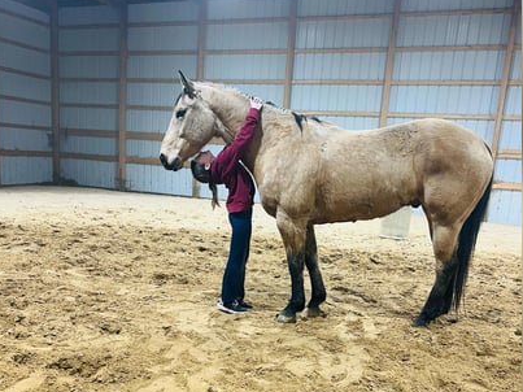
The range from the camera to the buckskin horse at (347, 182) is 4.07 m.
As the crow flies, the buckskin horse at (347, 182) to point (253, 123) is 0.77 m.
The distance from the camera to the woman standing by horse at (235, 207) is 4.27 m.
